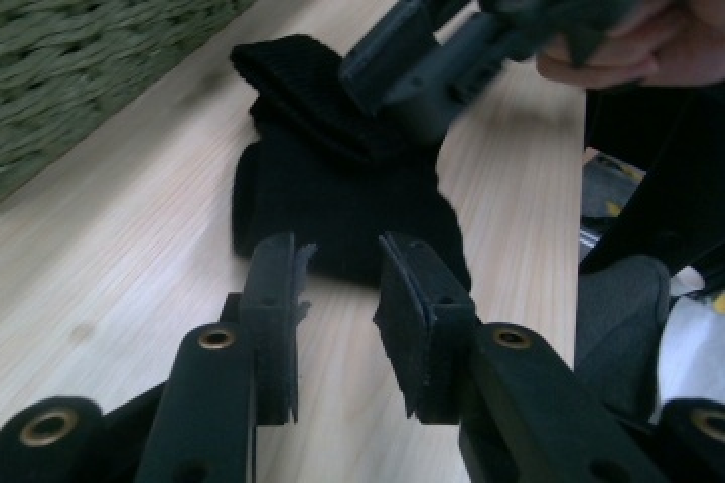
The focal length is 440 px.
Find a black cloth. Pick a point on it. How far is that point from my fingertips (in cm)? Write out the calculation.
Where the fingertips would meet: pixel (335, 270), depth ≈ 11.4 cm
Black cloth: pixel (335, 186), depth ≈ 16.5 cm
Ahead = object depth - fingertip depth = 16.5 - 11.4 = 5.1 cm
Right of the fingertips ≈ 0.4 cm
Down from the fingertips ≈ -2.8 cm
Total distance = √(ahead² + right² + down²) = √(5.1² + 0.4² + (-2.8)²) = 5.8 cm
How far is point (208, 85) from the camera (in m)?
0.199
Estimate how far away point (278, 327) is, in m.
0.070
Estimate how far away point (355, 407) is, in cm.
13.3
